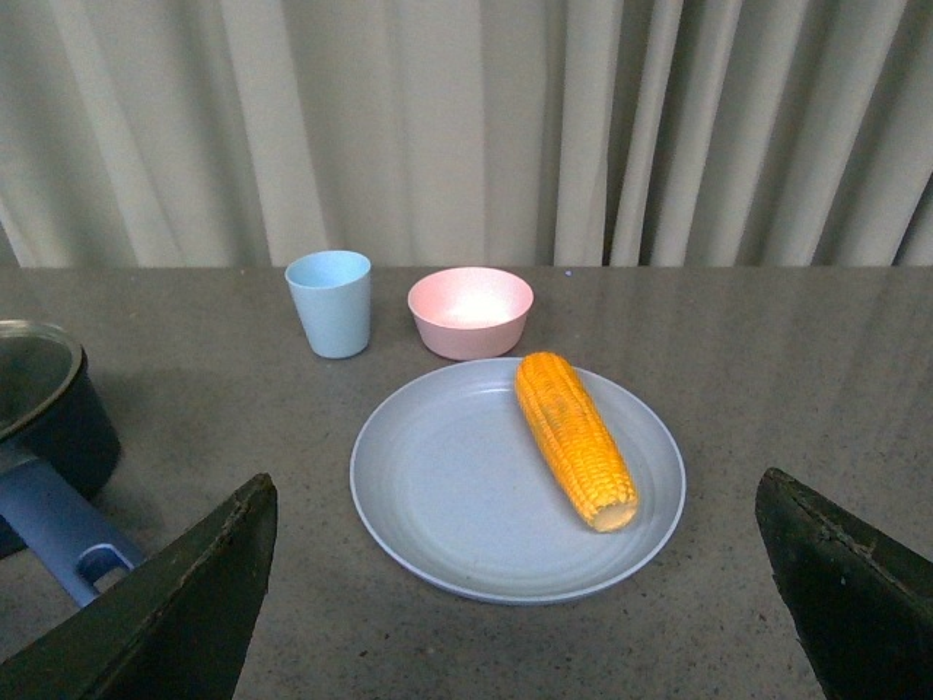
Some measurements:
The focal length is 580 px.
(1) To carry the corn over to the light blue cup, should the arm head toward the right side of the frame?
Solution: no
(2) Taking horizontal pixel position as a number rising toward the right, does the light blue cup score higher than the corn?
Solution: no
